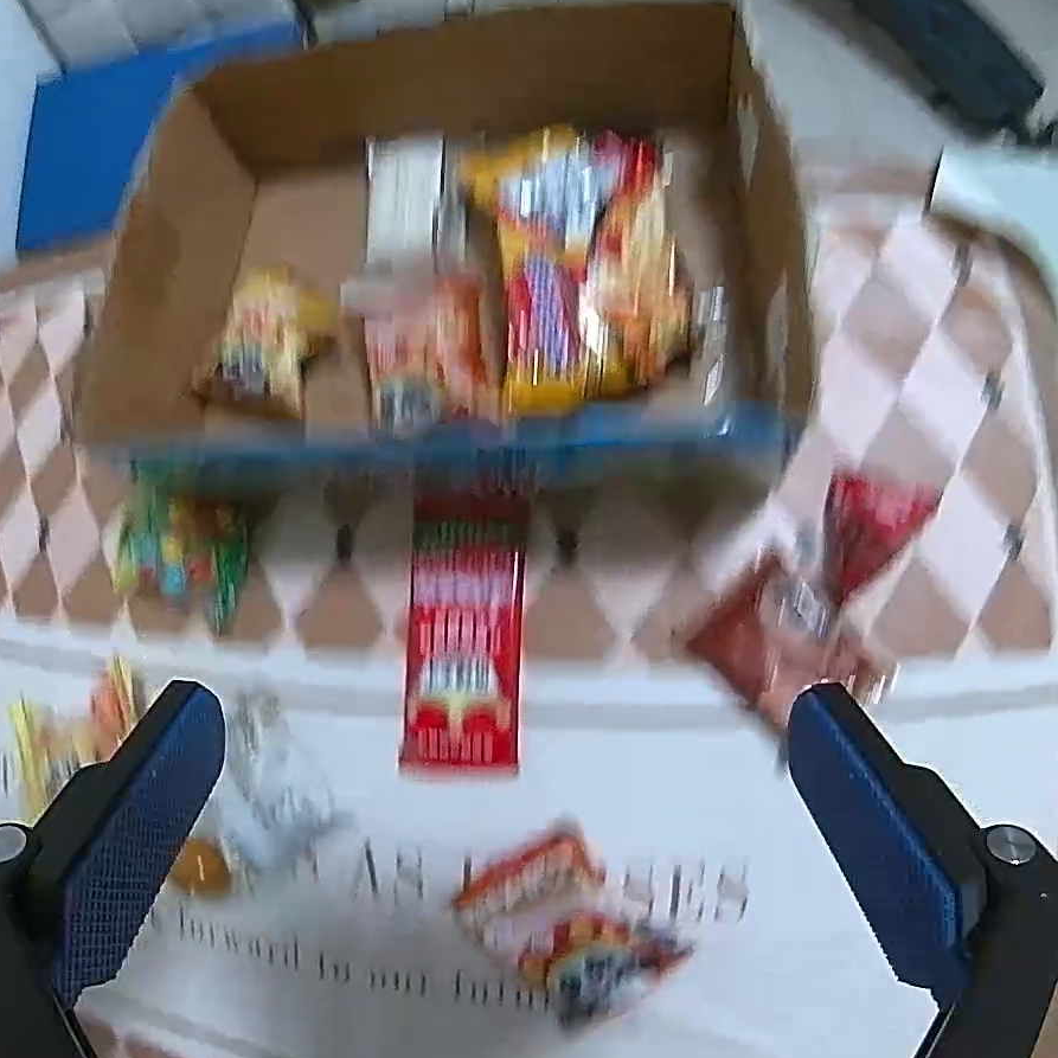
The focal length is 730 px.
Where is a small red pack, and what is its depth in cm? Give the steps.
Position in the image: (472, 538)
Edge pixels: (408, 630), (520, 635)
Size in the image = sqrt((520 - 408)**2 + (635 - 630)**2) = 112 px
Actual size ~ 6.4 cm
Distance from the camera = focal length * actual size / size in the image = 730 * 6.4 / 112 = 41.7 cm
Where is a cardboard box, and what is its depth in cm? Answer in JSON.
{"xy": [248, 174], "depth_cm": 49.8}
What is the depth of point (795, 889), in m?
0.323
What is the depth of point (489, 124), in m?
0.469
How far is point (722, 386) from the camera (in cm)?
40.6
